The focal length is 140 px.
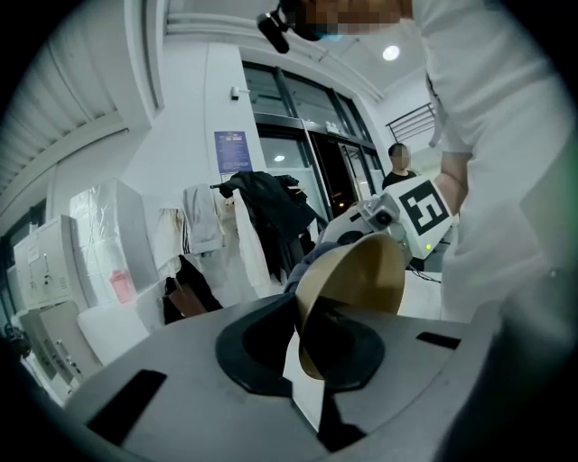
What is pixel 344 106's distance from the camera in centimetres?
296.9

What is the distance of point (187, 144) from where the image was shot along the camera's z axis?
2.890ft

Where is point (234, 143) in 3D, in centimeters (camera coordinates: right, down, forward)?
(-53.2, -79.8, 108.8)

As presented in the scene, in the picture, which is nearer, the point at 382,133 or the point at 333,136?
the point at 333,136

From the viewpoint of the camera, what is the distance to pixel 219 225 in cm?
73.8

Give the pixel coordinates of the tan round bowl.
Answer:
(357, 280)

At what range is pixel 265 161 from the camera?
171.7 cm

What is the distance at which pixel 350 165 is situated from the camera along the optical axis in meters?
2.422

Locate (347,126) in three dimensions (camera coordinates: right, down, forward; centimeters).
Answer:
(143.3, -264.1, 289.0)

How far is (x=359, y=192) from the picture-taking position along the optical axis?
2.475 metres

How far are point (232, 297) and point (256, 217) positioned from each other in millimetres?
709

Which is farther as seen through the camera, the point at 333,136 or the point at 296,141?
the point at 333,136

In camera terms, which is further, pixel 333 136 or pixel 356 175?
pixel 356 175

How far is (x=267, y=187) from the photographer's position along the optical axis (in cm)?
84.6

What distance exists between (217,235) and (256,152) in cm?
91.4

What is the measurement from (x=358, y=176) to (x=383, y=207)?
301.4 cm

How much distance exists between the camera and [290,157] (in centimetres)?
193.1

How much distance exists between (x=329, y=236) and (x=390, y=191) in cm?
9.3
